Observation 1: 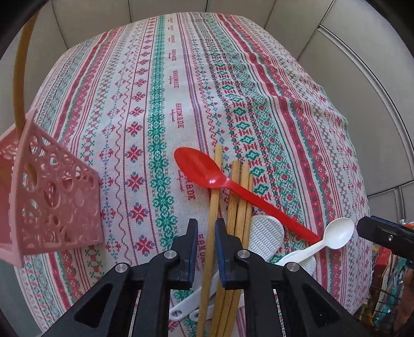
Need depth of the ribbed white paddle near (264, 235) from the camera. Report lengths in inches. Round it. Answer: 5
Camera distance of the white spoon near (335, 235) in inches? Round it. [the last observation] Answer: 5
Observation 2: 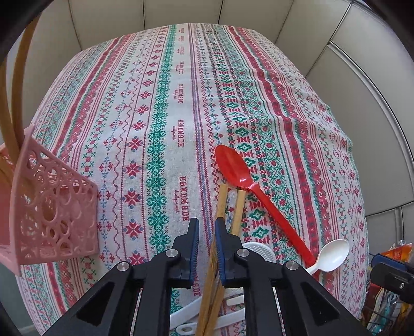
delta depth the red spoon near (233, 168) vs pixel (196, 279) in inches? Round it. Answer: 1
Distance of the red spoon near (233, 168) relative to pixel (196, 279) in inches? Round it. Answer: 4
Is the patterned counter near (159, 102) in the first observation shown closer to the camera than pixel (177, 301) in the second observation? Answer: nope
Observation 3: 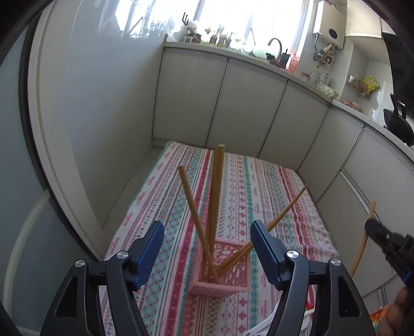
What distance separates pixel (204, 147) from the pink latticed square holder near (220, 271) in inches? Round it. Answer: 39
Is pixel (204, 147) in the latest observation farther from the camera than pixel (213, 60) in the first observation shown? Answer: yep
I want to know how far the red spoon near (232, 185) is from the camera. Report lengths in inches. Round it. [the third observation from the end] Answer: 5
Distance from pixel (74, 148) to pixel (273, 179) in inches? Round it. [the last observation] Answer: 27
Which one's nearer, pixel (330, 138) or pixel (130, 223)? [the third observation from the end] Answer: pixel (130, 223)
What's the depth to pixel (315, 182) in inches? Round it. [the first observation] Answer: 6
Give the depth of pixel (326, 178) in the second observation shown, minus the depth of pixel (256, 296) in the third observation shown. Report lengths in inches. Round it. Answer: -3
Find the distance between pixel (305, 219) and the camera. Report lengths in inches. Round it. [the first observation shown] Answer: 6
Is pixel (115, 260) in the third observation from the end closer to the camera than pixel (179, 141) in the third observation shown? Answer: yep
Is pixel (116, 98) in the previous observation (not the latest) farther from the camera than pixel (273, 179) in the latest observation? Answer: nope
